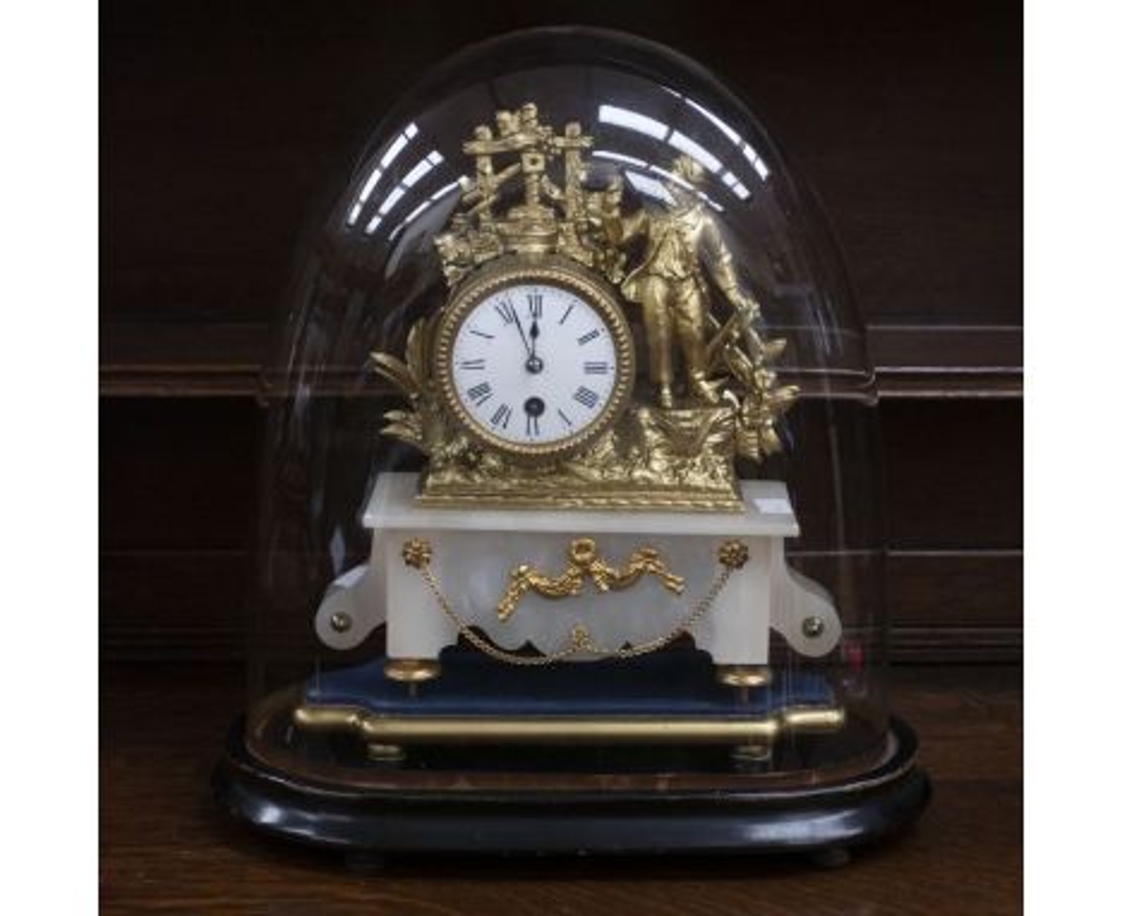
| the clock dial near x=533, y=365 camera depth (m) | 1.67 |
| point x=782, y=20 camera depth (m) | 1.97 |
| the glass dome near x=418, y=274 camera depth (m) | 1.71 |
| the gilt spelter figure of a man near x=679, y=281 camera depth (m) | 1.69 |
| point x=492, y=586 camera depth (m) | 1.68 |
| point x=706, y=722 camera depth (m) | 1.68 |
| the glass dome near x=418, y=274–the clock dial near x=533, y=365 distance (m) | 0.09 |
